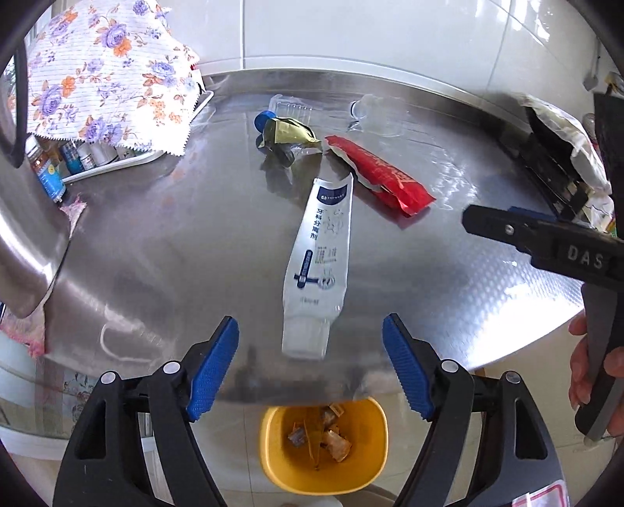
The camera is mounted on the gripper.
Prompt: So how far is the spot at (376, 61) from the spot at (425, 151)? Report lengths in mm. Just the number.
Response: 261

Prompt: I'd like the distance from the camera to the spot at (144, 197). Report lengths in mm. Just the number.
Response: 208

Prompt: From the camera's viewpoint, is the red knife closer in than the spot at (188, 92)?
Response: No red knife visible.

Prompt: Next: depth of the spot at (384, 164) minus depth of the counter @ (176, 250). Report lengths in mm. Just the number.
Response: 60

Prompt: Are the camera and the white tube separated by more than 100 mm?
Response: Yes.

